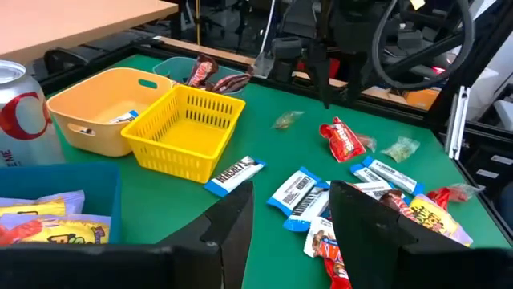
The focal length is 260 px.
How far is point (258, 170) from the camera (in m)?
0.359
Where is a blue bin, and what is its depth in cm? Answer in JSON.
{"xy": [29, 183], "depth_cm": 22.1}
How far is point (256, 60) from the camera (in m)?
0.658
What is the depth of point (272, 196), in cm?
32.3
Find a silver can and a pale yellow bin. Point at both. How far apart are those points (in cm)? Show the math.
Silver can: pixel (29, 140), depth ≈ 23.6 cm
Pale yellow bin: pixel (122, 91), depth ≈ 42.0 cm
Difference across the image ≈ 8.5 cm
Depth difference = 42.0 − 23.6 = 18.4 cm
Distance = √(difference across the image² + depth difference²) = √(8.5² + 18.4²) = 20.3 cm
